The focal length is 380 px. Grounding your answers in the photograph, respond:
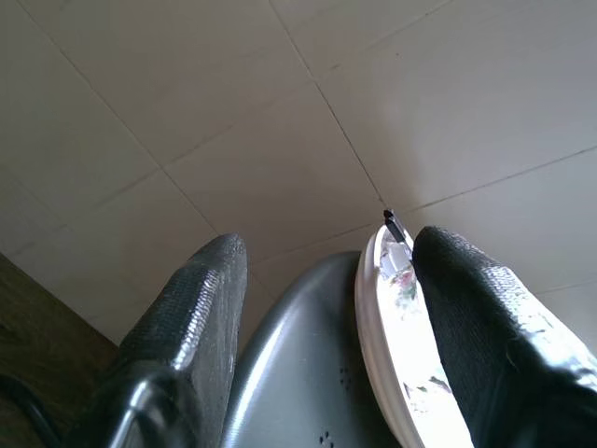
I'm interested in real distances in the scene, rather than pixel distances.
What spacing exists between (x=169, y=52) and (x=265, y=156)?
158mm

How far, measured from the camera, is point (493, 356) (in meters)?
0.06

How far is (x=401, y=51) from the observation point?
365 millimetres

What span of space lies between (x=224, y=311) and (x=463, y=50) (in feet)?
1.22

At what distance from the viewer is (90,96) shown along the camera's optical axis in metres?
0.48

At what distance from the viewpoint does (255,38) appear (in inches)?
15.23

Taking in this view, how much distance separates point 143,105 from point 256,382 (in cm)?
39.7

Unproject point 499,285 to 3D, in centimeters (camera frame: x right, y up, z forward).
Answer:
(3.7, -1.2, 6.9)

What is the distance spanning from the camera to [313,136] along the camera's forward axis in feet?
1.45

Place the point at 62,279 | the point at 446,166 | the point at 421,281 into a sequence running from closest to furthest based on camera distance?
the point at 421,281 < the point at 446,166 < the point at 62,279

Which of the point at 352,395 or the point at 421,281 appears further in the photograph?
the point at 352,395

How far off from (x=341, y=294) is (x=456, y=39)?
0.845ft

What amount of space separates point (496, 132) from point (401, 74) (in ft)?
0.39

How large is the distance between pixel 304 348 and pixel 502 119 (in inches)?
12.37

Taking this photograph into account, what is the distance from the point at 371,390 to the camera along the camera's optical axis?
28.8cm

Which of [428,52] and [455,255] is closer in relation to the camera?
[455,255]

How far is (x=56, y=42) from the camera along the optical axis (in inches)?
17.33

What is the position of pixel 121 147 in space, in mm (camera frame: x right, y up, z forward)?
(-244, 101, 518)

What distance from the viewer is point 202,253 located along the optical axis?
0.274 ft

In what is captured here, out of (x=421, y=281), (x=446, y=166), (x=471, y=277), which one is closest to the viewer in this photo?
(x=471, y=277)

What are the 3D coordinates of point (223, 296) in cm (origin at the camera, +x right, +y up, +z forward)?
(-1.5, -1.5, 7.4)

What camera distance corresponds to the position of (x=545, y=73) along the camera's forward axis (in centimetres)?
35.2

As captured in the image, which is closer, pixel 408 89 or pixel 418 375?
pixel 418 375
